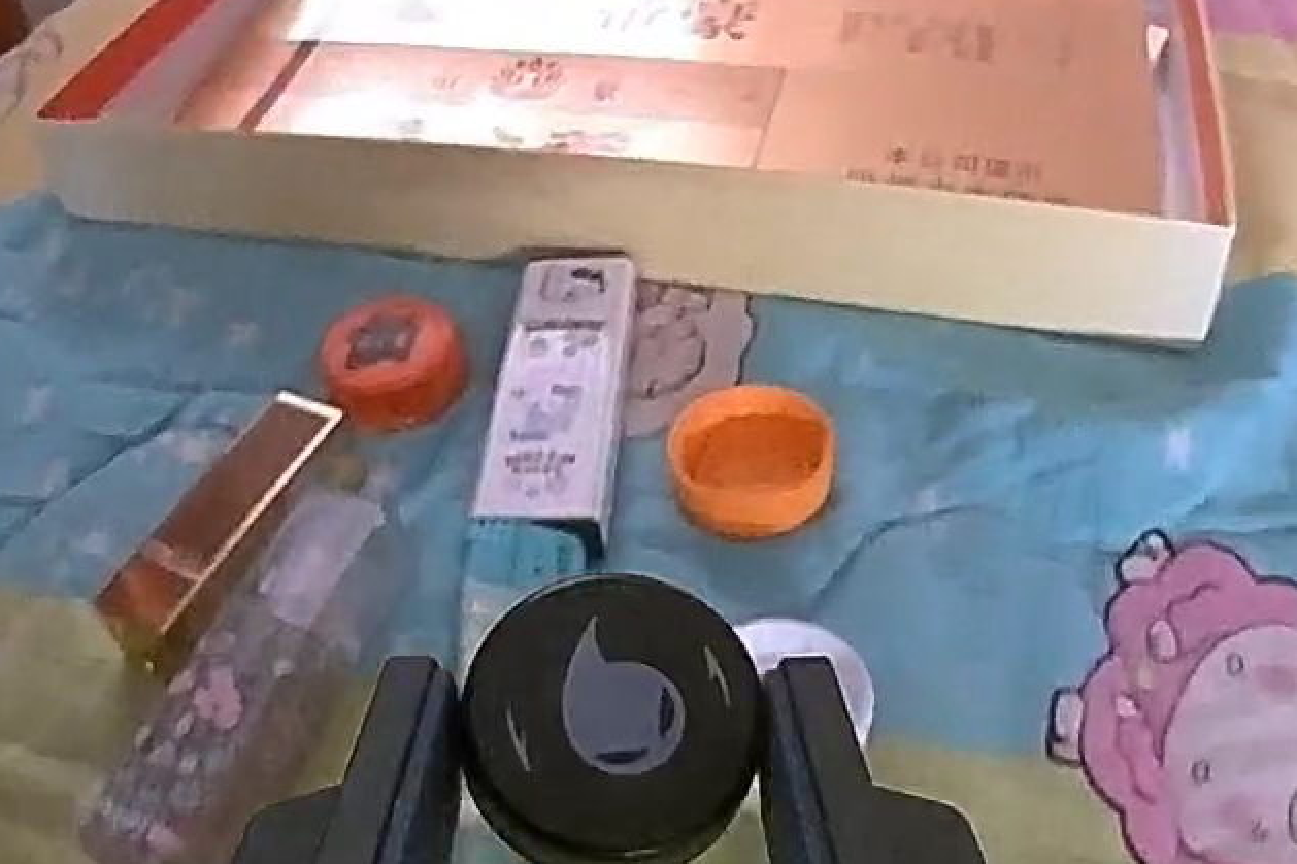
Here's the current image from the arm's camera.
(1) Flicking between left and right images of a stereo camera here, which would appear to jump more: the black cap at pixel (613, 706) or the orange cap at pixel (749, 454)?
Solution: The black cap
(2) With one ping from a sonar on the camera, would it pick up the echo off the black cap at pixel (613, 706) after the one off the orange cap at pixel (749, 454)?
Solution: No
